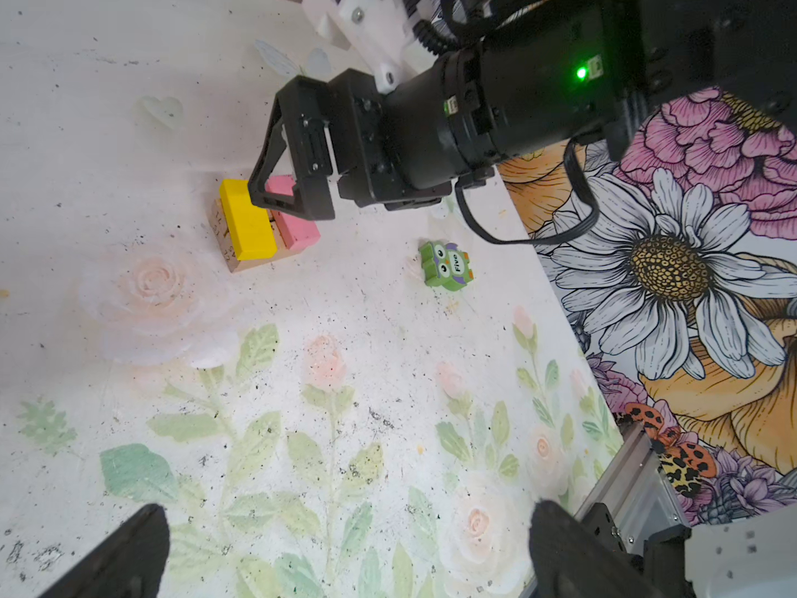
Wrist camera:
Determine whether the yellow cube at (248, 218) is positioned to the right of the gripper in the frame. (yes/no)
No
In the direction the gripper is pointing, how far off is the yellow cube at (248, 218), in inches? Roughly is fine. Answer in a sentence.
The along-axis distance from the fingertips to the yellow cube at (248, 218) works out to 9 in.
